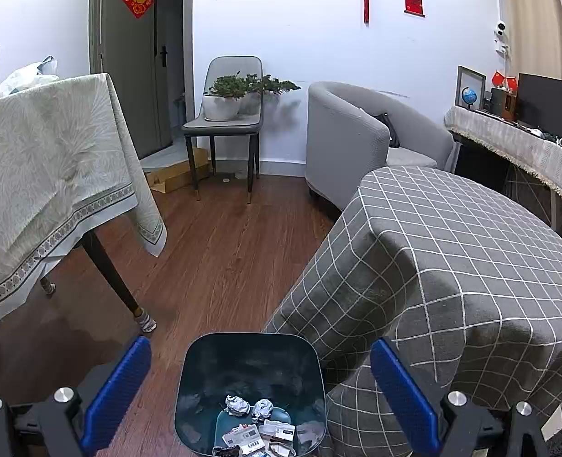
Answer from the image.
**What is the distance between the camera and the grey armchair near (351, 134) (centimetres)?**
about 109.6 cm

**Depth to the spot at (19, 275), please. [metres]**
about 0.258 m

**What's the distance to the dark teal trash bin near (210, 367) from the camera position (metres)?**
about 0.486 m

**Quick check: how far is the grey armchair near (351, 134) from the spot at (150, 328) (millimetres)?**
about 1037 mm

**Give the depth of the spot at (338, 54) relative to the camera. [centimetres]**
about 149.3 cm

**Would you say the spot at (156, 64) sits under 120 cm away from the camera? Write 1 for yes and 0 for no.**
0

